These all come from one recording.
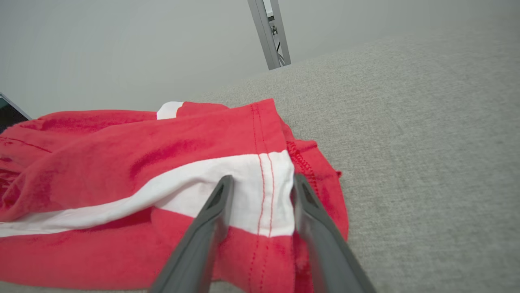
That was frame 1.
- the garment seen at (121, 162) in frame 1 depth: 14.4 cm
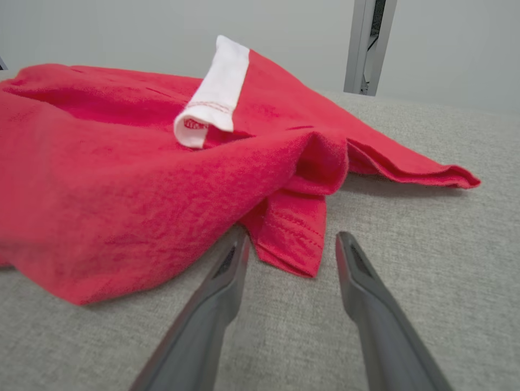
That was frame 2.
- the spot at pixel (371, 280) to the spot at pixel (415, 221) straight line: 7.7 cm
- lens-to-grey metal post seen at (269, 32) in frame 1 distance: 50.2 cm
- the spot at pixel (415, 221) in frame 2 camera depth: 13.4 cm
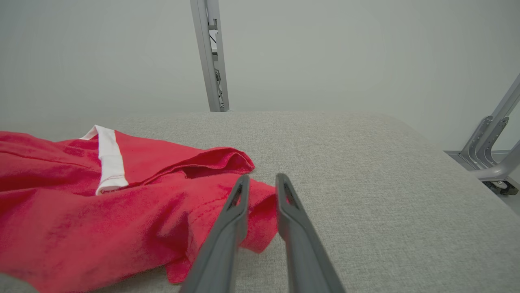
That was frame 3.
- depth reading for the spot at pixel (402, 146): 29.4 cm
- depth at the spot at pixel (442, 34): 52.0 cm
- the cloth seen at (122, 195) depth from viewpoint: 13.6 cm
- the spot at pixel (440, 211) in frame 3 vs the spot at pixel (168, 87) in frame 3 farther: the spot at pixel (168, 87) in frame 3
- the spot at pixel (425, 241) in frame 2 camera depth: 12.4 cm
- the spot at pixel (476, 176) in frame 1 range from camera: 9.6 cm
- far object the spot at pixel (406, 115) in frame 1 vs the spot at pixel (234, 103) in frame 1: the spot at pixel (234, 103) in frame 1
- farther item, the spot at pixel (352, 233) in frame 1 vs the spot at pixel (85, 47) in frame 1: the spot at pixel (85, 47) in frame 1
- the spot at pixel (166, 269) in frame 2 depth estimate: 10.8 cm
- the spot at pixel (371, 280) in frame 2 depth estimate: 7.6 cm
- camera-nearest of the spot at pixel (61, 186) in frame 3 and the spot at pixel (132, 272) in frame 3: the spot at pixel (132, 272) in frame 3
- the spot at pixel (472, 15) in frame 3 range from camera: 49.0 cm
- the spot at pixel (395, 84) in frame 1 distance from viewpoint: 17.0 cm
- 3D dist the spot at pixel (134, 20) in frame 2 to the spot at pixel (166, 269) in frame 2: 64.8 cm
